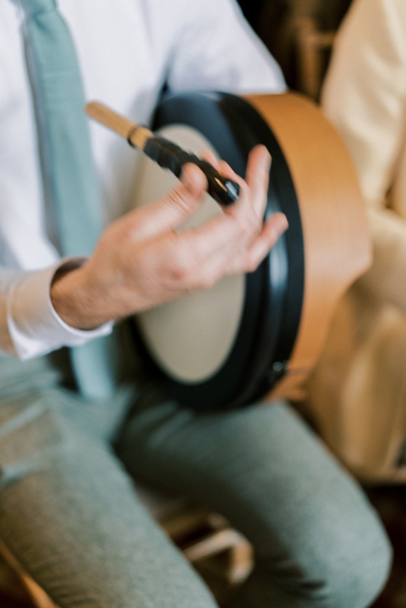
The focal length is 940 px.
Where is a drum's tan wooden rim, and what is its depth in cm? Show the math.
Position in the image: (318, 219)
Edge pixels: (299, 396), (308, 100)
Span in pixels = √((308 − 299)² + (396 − 100)²) = 296 px
Physical span ≈ 34.8 cm
Distance = focal length × physical span ÷ span in pixels = 940 × 34.8 ÷ 296 = 110.5 cm
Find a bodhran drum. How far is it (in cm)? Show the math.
Position in the image: (294, 273)
Edge pixels: (235, 407), (282, 95)
Span in pixels = √((282 − 235)² + (407 − 95)²) = 316 px
Physical span ≈ 37.1 cm
Distance = focal length × physical span ÷ span in pixels = 940 × 37.1 ÷ 316 = 110.4 cm
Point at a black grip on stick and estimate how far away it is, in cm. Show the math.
Position in the image: (181, 157)
Edge pixels: (147, 141), (236, 196)
Span in pixels = √((236 − 147)² + (196 − 141)²) = 105 px
Physical span ≈ 10.3 cm
Distance = focal length × physical span ÷ span in pixels = 940 × 10.3 ÷ 105 = 92.2 cm
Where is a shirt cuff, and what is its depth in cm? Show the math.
Position in the image: (43, 316)
Edge pixels: (24, 274), (57, 348)
Span in pixels = √((57 − 24)² + (348 − 274)²) = 81 px
Physical span ≈ 8.9 cm
Distance = focal length × physical span ÷ span in pixels = 940 × 8.9 ÷ 81 = 103.3 cm
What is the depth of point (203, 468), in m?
1.191
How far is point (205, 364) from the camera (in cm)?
118.0
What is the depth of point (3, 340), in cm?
106.2
